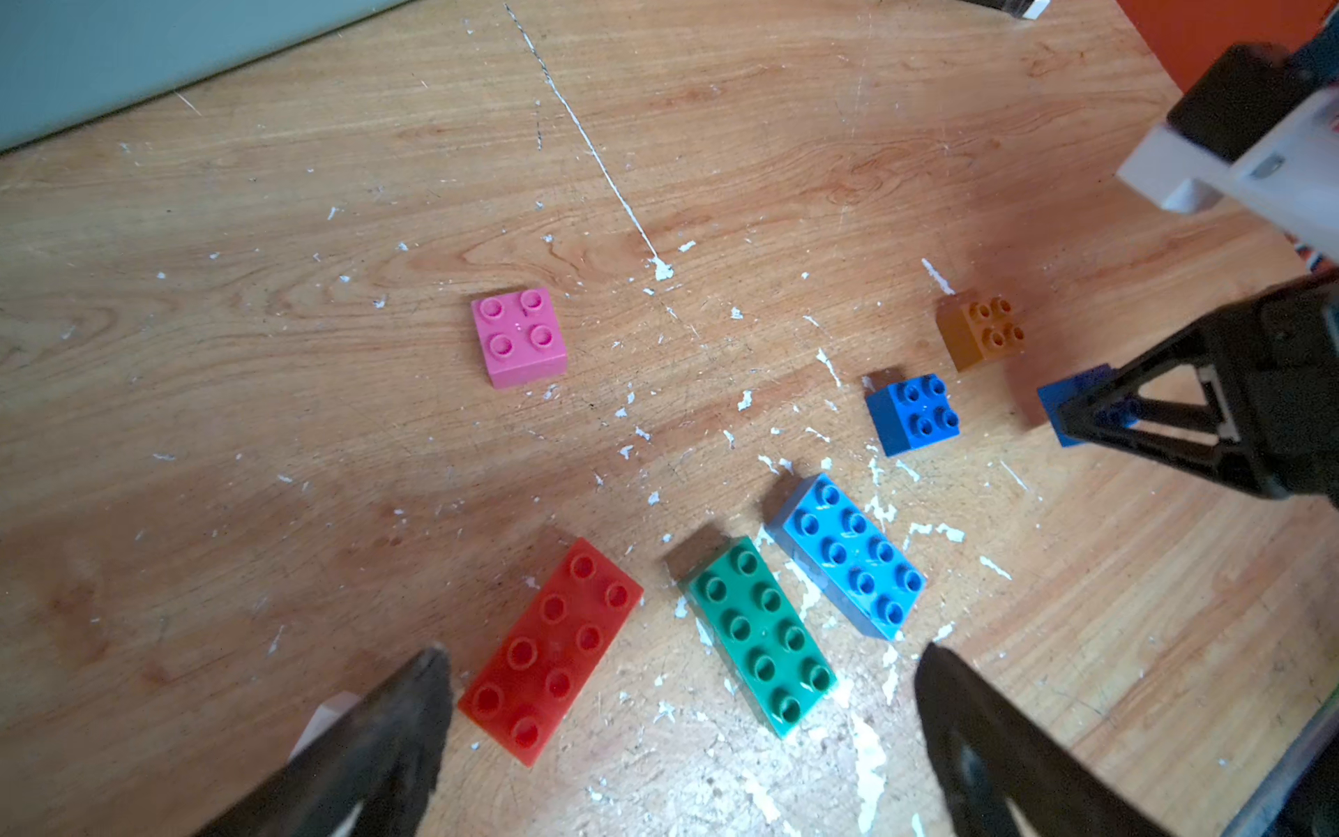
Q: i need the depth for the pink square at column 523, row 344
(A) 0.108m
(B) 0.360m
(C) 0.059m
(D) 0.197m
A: (D) 0.197m
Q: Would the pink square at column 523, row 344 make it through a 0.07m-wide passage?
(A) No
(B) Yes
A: (B) Yes
